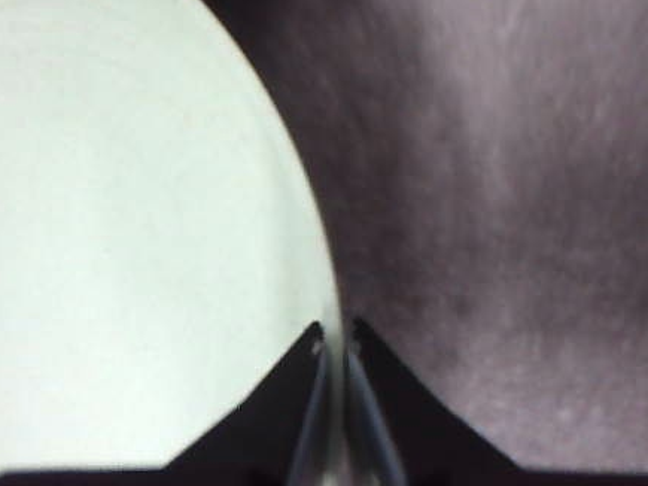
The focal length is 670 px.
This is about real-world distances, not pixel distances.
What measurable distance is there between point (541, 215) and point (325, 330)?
6.6cm

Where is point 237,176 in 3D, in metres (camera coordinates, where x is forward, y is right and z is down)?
(0.154, -0.020, -0.015)

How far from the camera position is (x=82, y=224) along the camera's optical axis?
0.177 metres

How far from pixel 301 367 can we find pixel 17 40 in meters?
0.121

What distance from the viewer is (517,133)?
0.526 feet

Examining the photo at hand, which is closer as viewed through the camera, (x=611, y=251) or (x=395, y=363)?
(x=395, y=363)

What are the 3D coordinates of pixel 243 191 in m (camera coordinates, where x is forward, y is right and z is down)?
(0.154, -0.018, -0.012)

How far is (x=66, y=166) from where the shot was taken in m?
0.176

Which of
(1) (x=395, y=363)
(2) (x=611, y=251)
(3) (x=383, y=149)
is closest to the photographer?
(1) (x=395, y=363)

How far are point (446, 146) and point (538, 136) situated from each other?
0.022 meters

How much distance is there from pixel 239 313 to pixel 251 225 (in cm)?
2.1

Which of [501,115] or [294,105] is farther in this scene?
[294,105]

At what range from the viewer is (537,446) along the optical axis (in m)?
0.160

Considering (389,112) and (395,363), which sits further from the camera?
(389,112)

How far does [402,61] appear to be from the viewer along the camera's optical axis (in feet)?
0.560

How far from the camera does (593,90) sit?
0.504ft

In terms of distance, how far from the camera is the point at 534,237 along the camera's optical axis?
15.9 centimetres

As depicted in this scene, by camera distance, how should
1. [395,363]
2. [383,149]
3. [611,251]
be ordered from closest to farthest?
[395,363]
[611,251]
[383,149]

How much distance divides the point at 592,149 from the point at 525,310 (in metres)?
0.041

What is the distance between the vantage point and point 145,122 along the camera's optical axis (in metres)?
0.162

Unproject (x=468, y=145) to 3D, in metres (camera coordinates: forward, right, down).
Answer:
(0.165, 0.036, -0.024)

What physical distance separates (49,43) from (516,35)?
116mm

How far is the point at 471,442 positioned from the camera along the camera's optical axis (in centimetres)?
8.8
